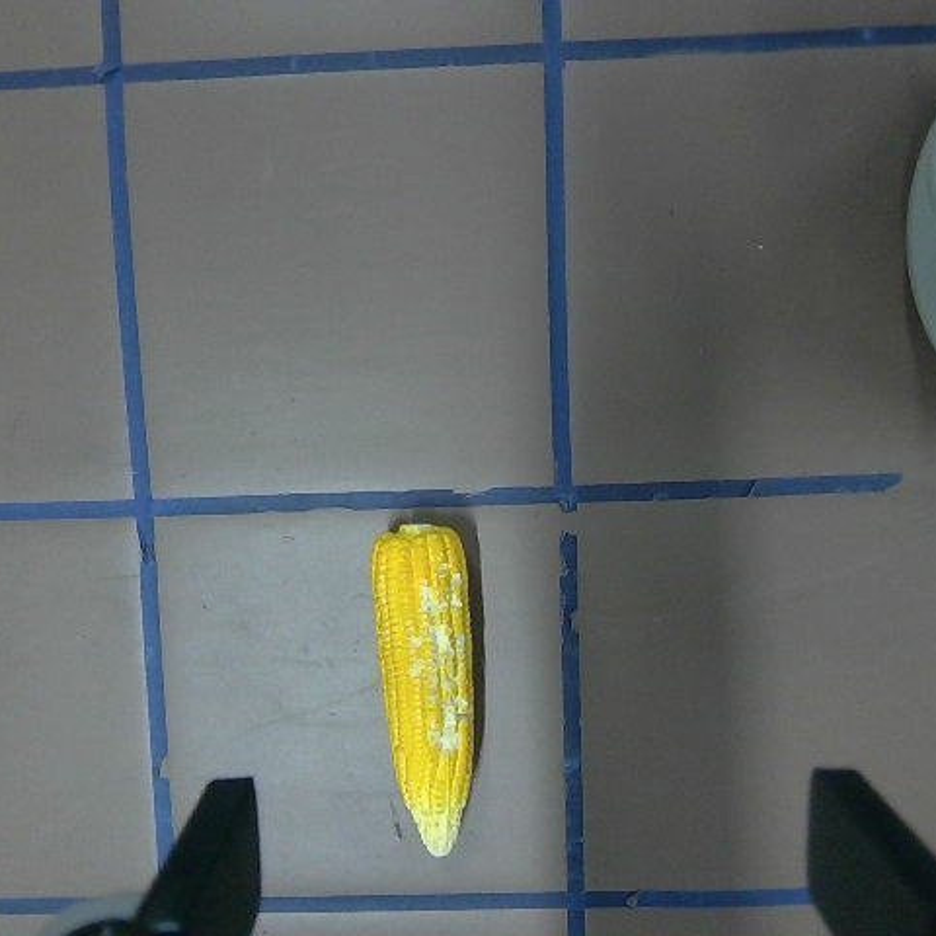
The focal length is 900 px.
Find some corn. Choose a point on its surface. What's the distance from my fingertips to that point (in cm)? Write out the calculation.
Where the fingertips would meet: pixel (525, 795), depth ≈ 16.0 cm
Corn: pixel (418, 560), depth ≈ 47.3 cm
Forward = object depth - fingertip depth = 47.3 - 16.0 = 31.3 cm
Right of the fingertips ≈ -3.2 cm
Down from the fingertips ≈ -1.1 cm
Distance = √(forward² + right² + down²) = √(31.3² + (-3.2)² + (-1.1)²) = 31.5 cm
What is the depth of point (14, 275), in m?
0.51
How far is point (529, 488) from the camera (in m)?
0.51
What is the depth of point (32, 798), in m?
0.54
